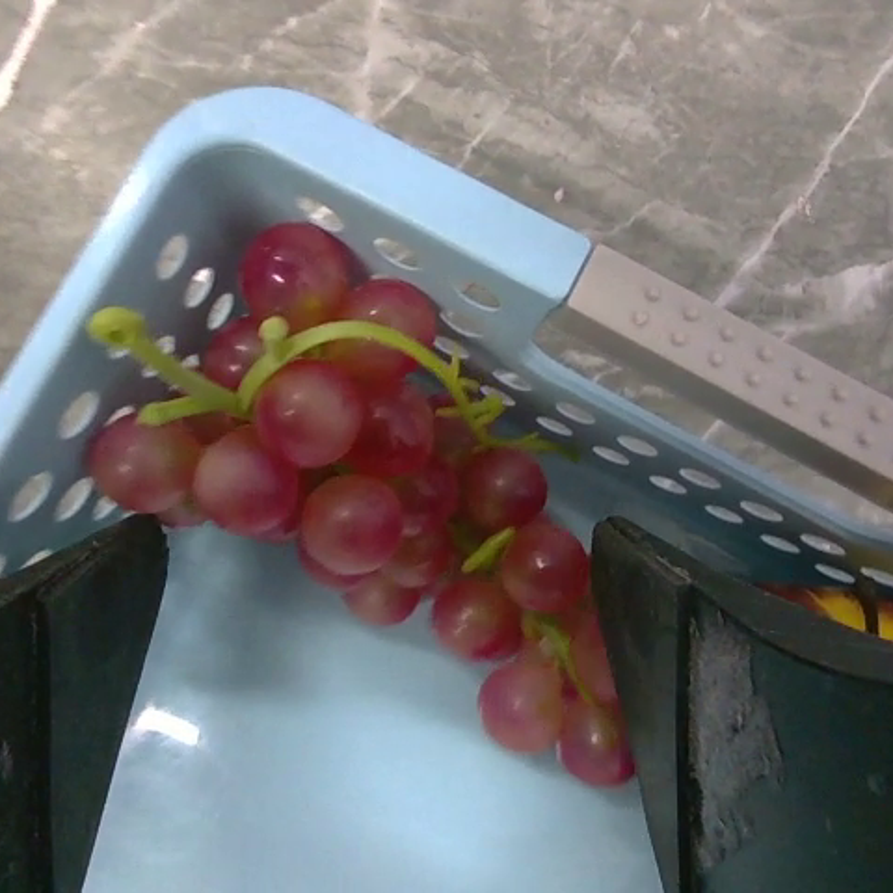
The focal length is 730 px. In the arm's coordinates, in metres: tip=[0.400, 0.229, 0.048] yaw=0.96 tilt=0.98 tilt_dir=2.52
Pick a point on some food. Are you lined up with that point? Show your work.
Food: at (306, 436)
Going straight down, the gripper lands at: (389, 523)
Gap right in the image ≈ -0.014 m
Gap up in the image ≈ 0.015 m
Image right, in the arm's axes = (cos(yaw), sin(yaw)) = (cos(0.96), sin(0.96)) = (0.574, 0.819)
Image up, in the arm's axes = (-sin(yaw), cos(yaw)) = (-0.819, 0.574)
Move = gap right × image right + gap up × image up = -0.014 × (0.574, 0.819) + 0.015 × (-0.819, 0.574) = (-0.020, -0.003) m
Target = tip + move = (0.400, 0.229) + (-0.020, -0.003) = (0.380, 0.226) m
Distance to move = √((-0.020)² + (-0.003)²) = 0.02022 m
Lined up (within 0.02 m)? 0.02022 ≥ 0.02, so no
